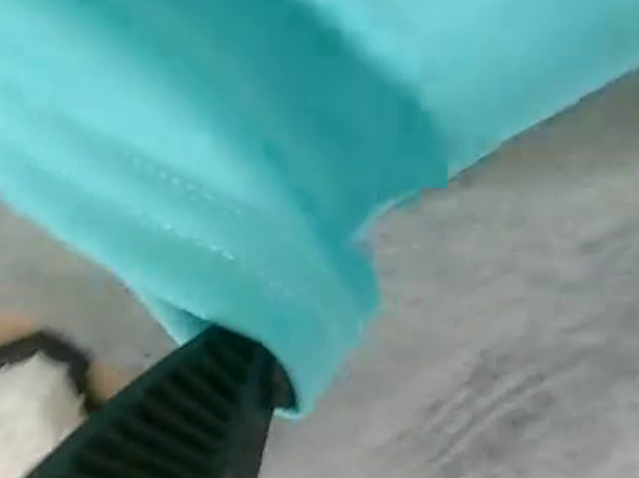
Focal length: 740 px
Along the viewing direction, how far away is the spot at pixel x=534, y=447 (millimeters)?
209 millimeters
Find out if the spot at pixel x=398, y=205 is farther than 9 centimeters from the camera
yes
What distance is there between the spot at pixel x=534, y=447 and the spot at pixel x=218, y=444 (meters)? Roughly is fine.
0.14 meters
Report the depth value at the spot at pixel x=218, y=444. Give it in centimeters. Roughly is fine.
10 centimeters
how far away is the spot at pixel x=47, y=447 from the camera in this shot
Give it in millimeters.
232 millimeters
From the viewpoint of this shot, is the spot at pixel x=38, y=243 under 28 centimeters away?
yes
